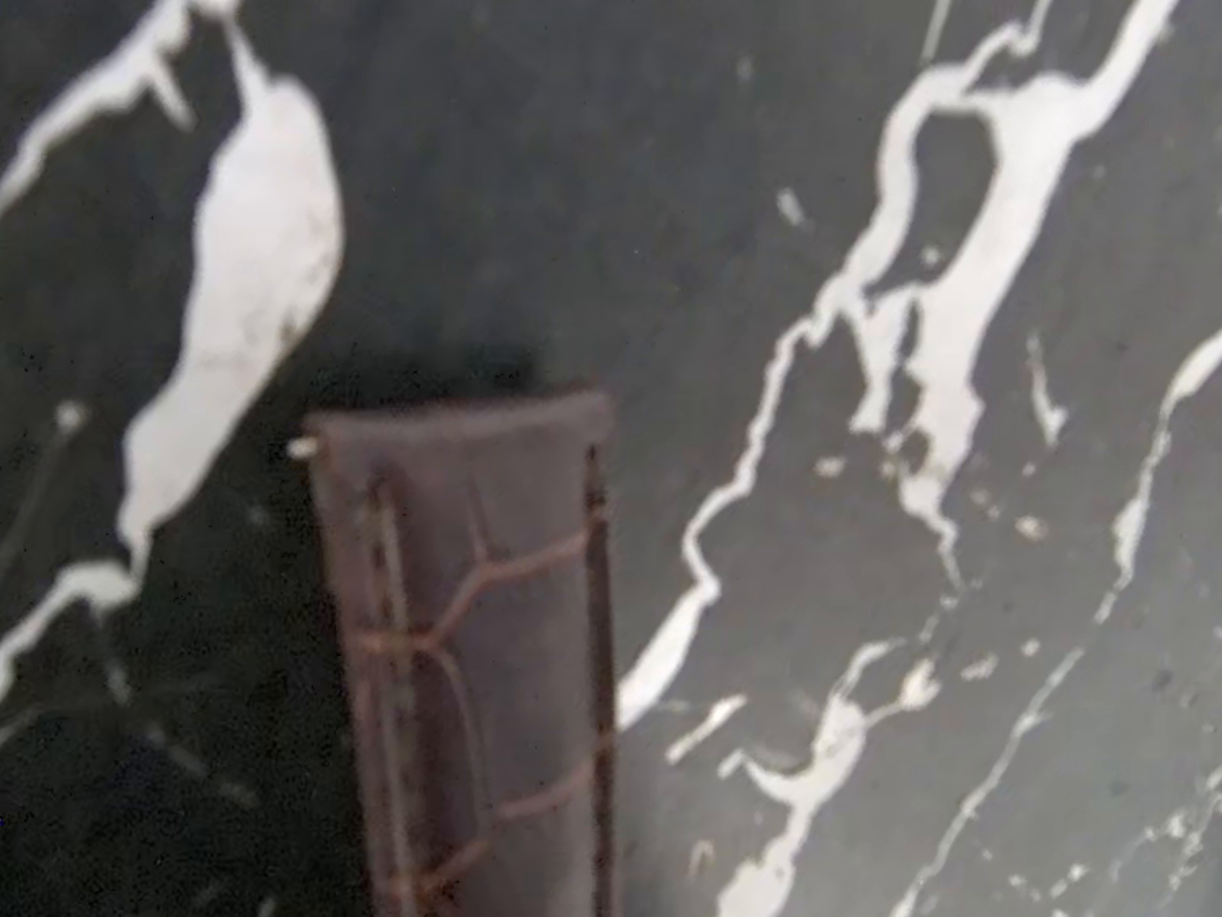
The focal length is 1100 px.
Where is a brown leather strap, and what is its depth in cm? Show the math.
Location: (464, 911)
Endpoints: (366, 820), (610, 798)
Size in the image = √((610 − 366)² + (820 − 798)²) = 245 px
True size ≈ 1.7 cm
Distance = focal length × true size ÷ size in the image = 1100 × 1.7 ÷ 245 = 7.6 cm
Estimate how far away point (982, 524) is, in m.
0.099
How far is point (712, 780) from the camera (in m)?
0.095
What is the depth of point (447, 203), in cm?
6.6
